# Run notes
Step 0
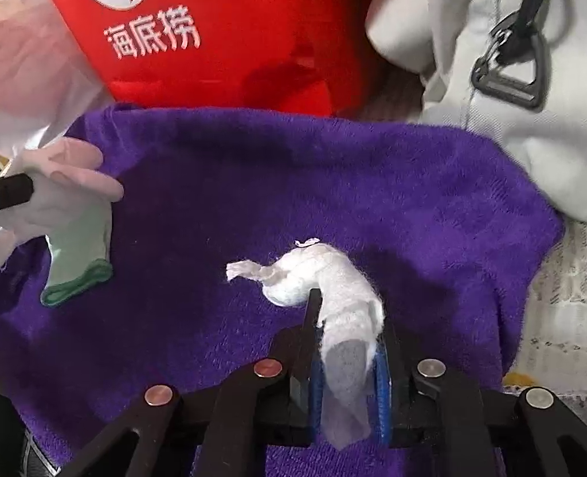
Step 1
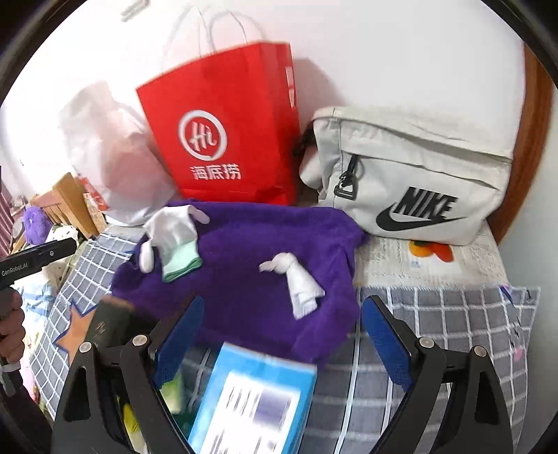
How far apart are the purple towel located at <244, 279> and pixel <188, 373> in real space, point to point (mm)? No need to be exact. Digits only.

148

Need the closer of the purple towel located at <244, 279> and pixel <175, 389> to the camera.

pixel <175, 389>

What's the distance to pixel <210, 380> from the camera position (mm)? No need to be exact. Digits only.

152

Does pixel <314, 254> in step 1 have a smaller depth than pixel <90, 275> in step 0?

no

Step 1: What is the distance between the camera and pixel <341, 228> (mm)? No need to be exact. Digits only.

282

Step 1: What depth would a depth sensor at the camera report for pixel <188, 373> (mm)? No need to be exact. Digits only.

203

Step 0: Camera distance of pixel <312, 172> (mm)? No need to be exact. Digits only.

187

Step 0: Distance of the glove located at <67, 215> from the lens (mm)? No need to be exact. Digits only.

223

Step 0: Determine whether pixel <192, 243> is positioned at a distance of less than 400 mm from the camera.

yes

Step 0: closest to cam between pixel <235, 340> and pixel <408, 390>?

pixel <408, 390>

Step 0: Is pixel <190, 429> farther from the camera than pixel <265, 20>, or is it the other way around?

pixel <265, 20>

